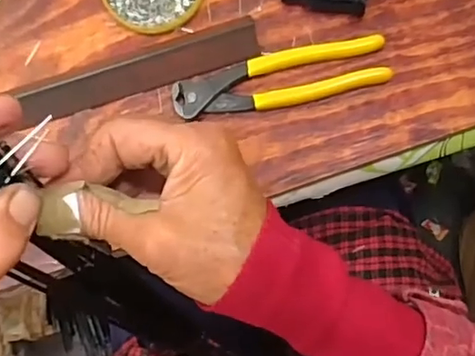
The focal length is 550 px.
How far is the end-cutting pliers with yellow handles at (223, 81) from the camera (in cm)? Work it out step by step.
Edge pixels: (174, 112), (390, 69)
Physical span ≈ 17.1 cm
Span in the image = √((390 - 174)² + (112 - 69)²) = 220 px
Depth = focal length × physical span / span in the image = 550 × 17.1 / 220 = 42.8 cm
